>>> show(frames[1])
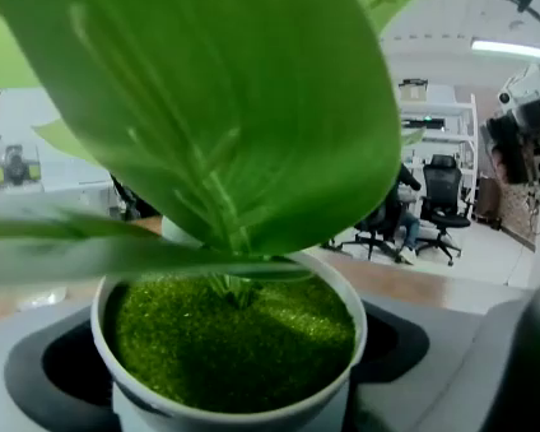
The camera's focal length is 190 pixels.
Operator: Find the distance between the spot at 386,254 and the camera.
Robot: That's 1.97 m.
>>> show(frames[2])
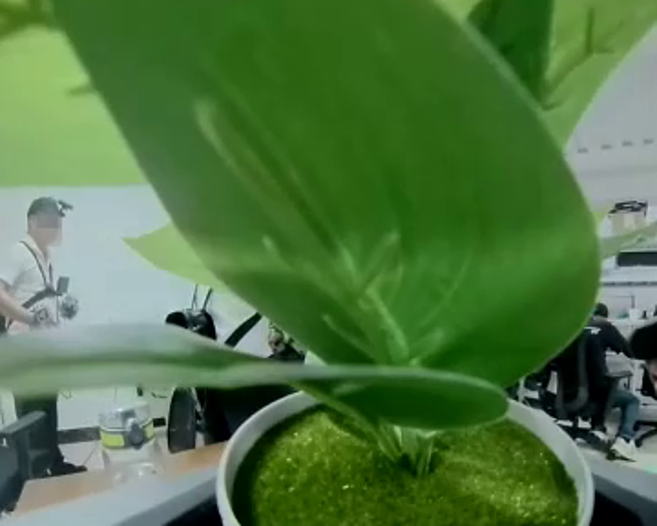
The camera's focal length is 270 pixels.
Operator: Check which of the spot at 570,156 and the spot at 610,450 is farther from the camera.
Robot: the spot at 570,156
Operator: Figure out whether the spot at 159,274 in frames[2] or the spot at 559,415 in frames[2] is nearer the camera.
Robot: Should be the spot at 559,415 in frames[2].
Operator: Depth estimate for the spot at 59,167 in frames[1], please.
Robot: That's 1.04 m.
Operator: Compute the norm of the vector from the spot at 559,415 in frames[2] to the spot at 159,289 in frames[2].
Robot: Approximately 3.35 m.
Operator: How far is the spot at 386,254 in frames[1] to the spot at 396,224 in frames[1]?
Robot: Straight line: 0.38 m.
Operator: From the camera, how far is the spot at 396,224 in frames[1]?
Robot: The camera is 1.76 m from the spot at 396,224 in frames[1].
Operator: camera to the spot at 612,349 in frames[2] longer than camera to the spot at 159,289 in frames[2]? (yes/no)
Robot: no
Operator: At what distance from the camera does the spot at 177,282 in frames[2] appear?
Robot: I'd estimate 2.53 m.
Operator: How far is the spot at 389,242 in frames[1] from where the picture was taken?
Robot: It's about 2.09 m away.
